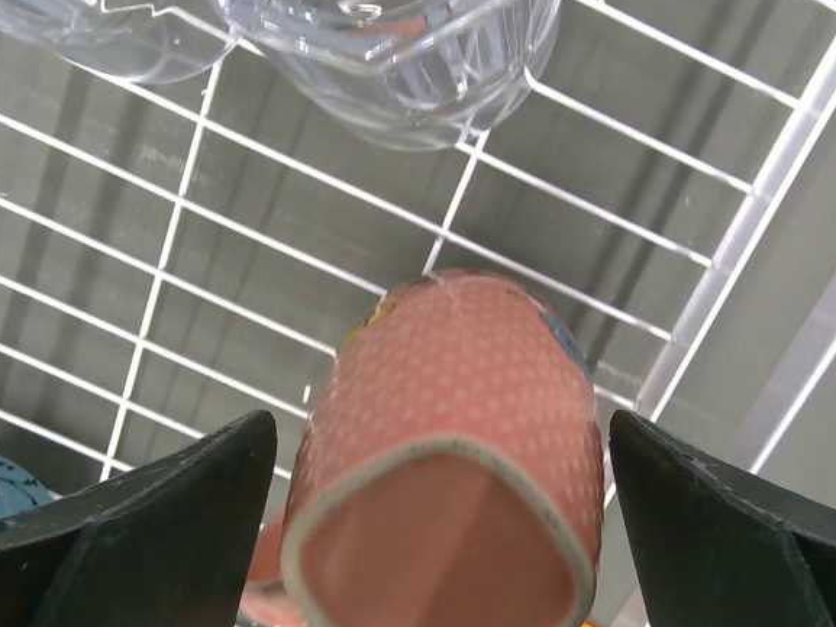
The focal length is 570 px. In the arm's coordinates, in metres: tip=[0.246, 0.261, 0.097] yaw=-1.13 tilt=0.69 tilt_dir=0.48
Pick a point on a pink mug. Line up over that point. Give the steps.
Pink mug: pixel (457, 413)
Where the gripper would land: (442, 421)
Error right in the image ≈ 0.005 m
Error up in the image ≈ 0.010 m
Image right, in the arm's axes = (cos(yaw), sin(yaw)) = (cos(-1.13), sin(-1.13)) = (0.427, -0.904)
Image up, in the arm's axes = (-sin(yaw), cos(yaw)) = (0.904, 0.427)
Move = error right * image right + error up * image up = 0.005 * (0.427, -0.904) + 0.010 * (0.904, 0.427) = (0.011, 0.000) m
New position = tip + move = (0.246, 0.261) + (0.011, 0.000) = (0.257, 0.261) m
Distance to move = sqrt(0.011^2 + 0.000^2) = 0.011 m
Lined up already (within 0.02 m)? 0.011 < 0.02, so yes
